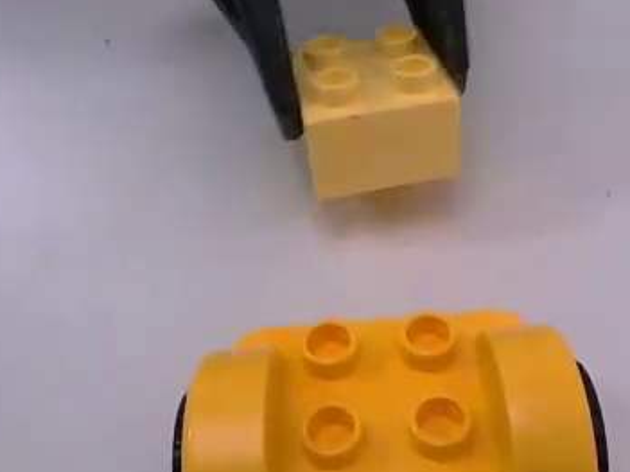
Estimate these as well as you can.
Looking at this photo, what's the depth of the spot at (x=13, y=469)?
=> About 130 mm
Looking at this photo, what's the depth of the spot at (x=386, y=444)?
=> About 100 mm
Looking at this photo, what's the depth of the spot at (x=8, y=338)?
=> About 154 mm
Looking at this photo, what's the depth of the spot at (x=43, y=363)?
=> About 148 mm
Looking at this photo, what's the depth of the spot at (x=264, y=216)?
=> About 173 mm
